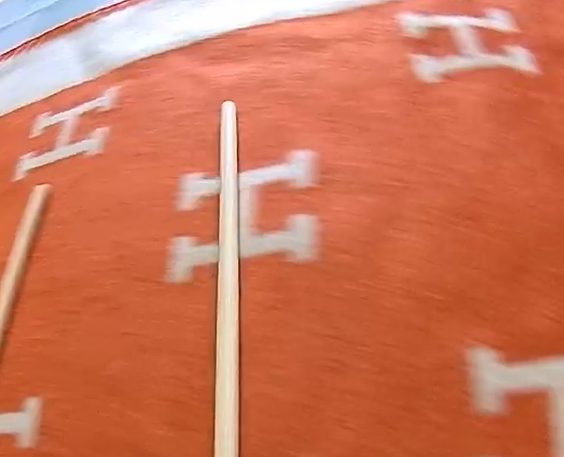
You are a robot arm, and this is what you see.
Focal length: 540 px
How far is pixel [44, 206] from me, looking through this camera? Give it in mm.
Approx. 200 mm.
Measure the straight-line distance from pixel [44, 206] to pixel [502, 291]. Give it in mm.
Approx. 169 mm.
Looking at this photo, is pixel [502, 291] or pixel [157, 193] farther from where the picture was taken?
Pixel [157, 193].
